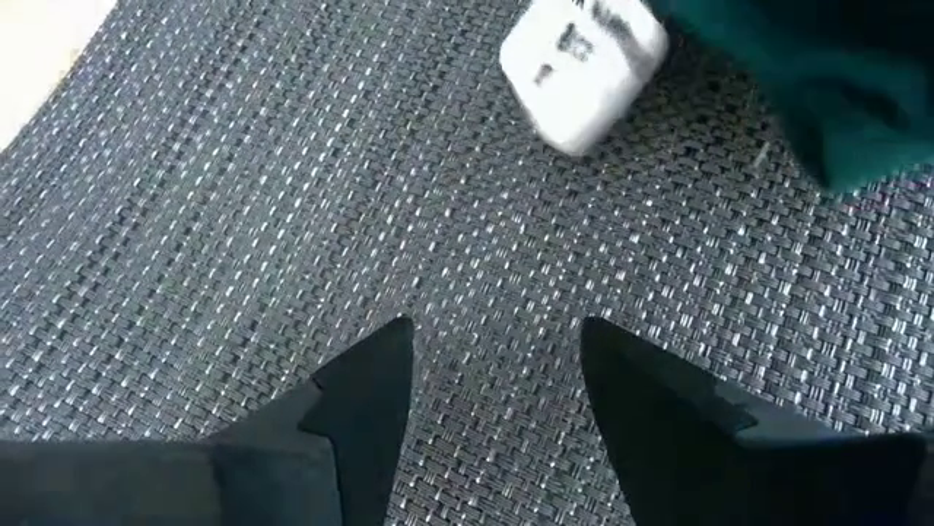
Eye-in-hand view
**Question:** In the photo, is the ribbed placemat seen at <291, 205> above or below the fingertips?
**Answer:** The ribbed placemat seen at <291, 205> appears above the fingertips in the photo.

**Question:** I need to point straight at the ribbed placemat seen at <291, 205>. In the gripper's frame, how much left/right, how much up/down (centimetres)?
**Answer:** It's 6.5 centimetres left and 2.2 centimetres up in the gripper's frame.

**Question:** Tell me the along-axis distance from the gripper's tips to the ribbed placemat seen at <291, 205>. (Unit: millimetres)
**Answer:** Approx. 46 millimetres.

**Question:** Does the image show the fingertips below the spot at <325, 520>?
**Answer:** No.

